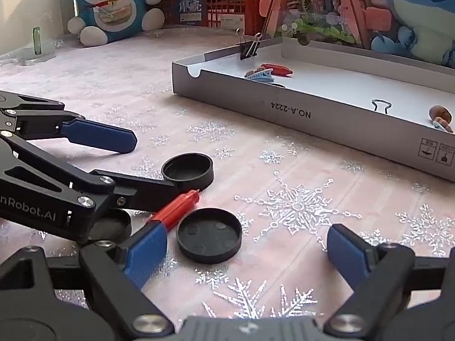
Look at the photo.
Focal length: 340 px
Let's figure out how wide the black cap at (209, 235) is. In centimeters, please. 3.3 centimeters
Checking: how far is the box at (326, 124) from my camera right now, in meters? 0.257 meters
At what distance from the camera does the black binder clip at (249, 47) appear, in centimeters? 43.5 centimeters
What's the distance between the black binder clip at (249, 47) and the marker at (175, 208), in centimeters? 30.9 centimeters
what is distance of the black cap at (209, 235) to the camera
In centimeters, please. 16.8 centimeters
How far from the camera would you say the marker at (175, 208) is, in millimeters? 174 millimeters
